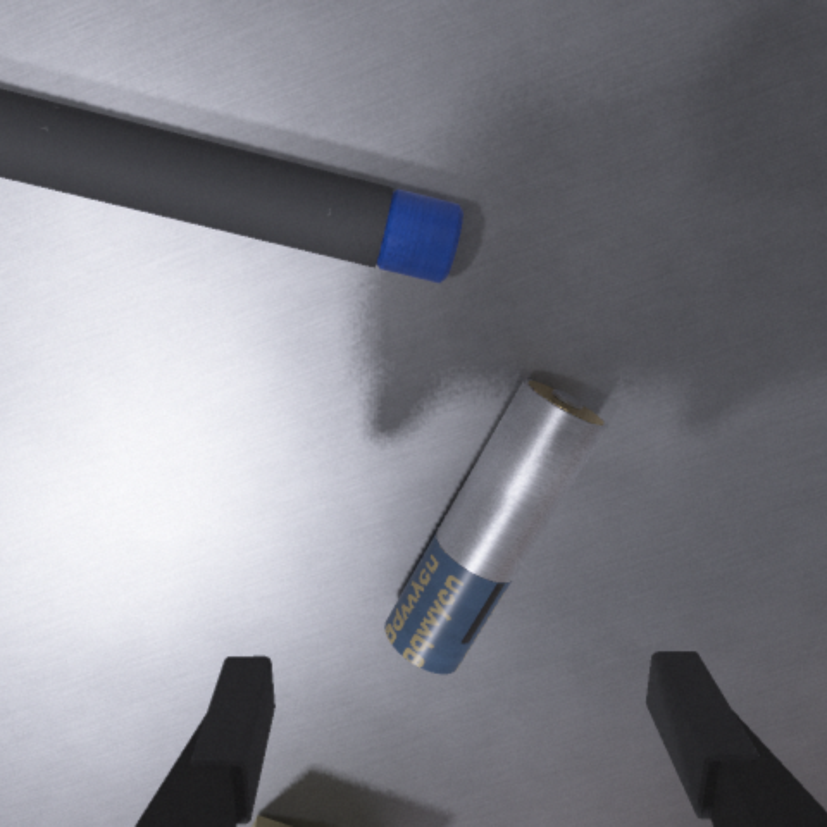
| forward TCP travel left to the marker @ <147, 169> | 0.046 m |
| forward TCP travel left to the point at <571, 371> | 0.063 m |
| forward TCP travel left to the battery @ <493, 526> | 0.042 m |
| forward TCP travel left to the point at <574, 42> | 0.065 m |
| forward TCP travel left to the point at <105, 786> | 0.058 m |
| sideways move to the point at <105, 786> | left by 0.092 m |
